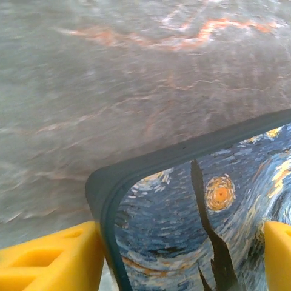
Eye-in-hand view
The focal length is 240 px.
lateral correction for the box located at (243, 200) ... right 2.3 cm
